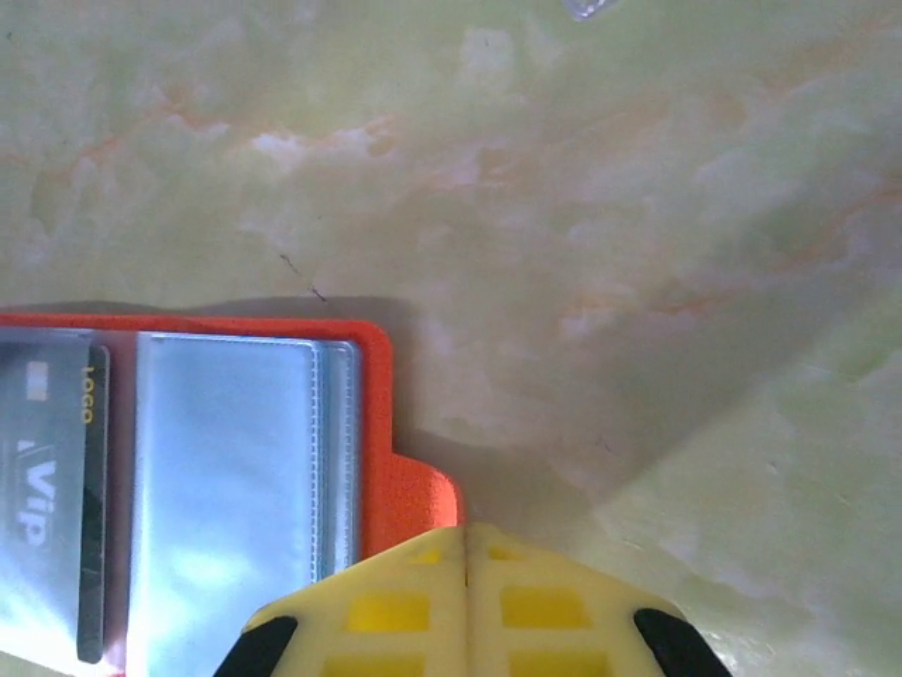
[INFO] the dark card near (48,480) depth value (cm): 15.2
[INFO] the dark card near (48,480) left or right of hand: left
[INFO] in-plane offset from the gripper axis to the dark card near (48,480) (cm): left: 11.6, down: 2.8
